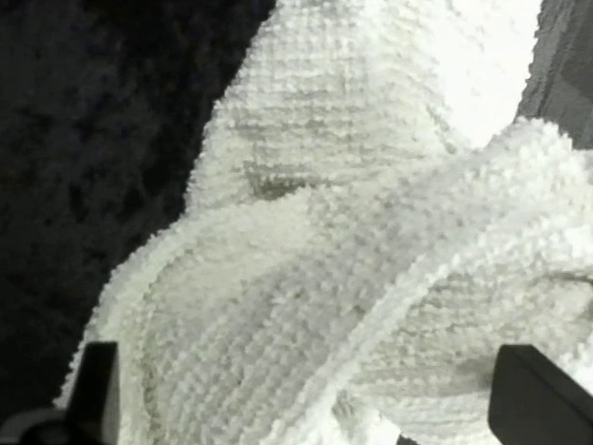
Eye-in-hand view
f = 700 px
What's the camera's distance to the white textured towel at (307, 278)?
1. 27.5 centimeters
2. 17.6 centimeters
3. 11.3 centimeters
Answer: 2
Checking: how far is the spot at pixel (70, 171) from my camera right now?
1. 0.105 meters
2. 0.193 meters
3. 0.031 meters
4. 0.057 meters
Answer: 2
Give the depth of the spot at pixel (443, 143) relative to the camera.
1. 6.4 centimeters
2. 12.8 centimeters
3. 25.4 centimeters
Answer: 3
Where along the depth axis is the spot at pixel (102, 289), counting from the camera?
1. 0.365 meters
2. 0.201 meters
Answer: 2
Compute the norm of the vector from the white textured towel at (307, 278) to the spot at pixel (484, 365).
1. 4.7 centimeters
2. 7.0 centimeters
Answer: 1
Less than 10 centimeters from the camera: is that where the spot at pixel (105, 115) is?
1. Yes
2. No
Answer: 2
